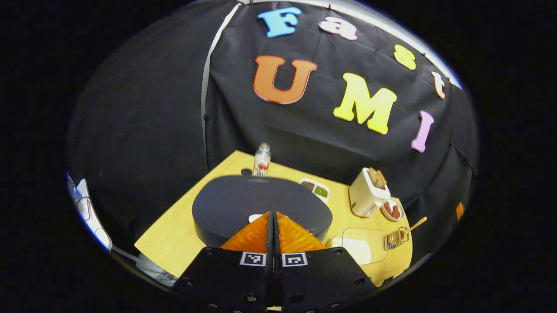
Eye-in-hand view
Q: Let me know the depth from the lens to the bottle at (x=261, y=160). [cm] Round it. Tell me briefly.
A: Roughly 50 cm from the viewpoint.
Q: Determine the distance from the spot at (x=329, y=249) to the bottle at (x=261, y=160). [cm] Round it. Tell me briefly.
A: Looks like 45 cm.
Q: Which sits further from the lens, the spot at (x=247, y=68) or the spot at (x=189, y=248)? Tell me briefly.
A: Looks like the spot at (x=247, y=68).
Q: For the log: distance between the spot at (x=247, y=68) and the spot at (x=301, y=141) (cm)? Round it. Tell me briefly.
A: That's roughly 55 cm.
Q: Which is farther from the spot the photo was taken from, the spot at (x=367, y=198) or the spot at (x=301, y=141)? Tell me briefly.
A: The farther one is the spot at (x=301, y=141).
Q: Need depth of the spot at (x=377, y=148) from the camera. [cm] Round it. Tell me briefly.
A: Close to 65 cm.
